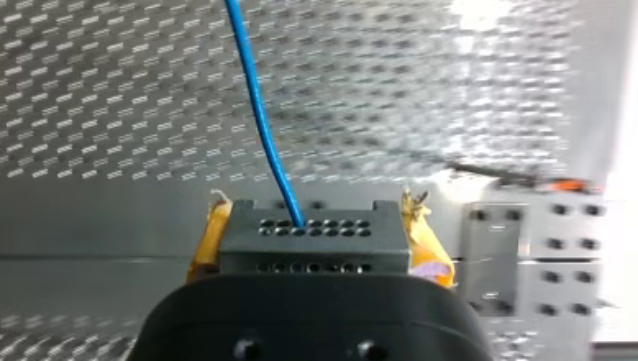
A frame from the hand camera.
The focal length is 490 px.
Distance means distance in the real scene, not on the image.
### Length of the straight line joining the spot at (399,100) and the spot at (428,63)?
3.9 centimetres

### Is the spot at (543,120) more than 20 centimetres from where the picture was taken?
yes

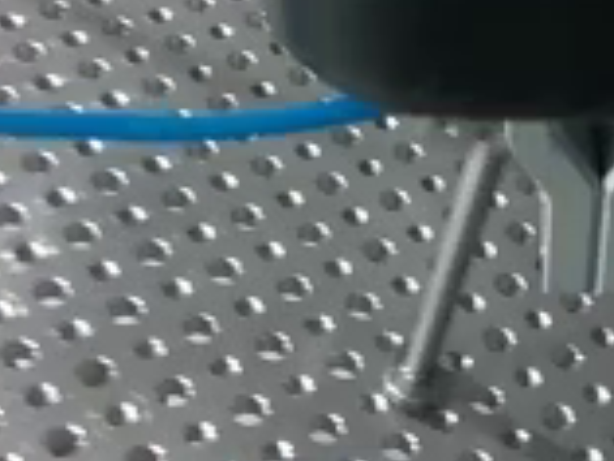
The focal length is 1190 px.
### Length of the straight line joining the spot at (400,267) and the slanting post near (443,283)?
6.3 centimetres

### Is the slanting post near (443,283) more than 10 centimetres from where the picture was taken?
yes

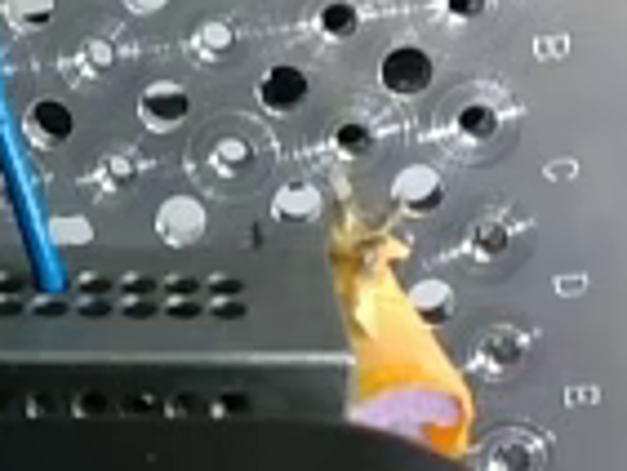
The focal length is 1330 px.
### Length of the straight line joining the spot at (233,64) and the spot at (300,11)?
1.4 centimetres

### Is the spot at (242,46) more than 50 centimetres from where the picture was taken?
no

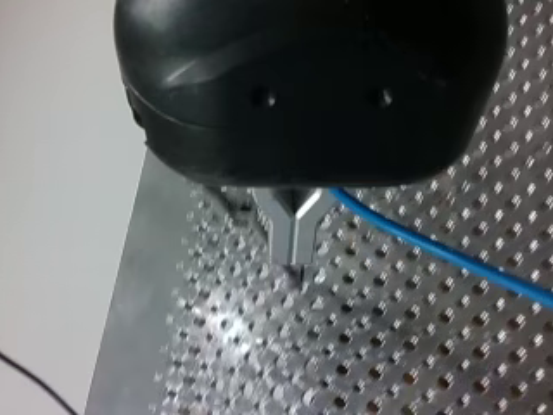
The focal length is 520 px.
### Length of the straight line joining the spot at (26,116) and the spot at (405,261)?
134.1 centimetres

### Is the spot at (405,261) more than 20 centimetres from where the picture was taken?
yes

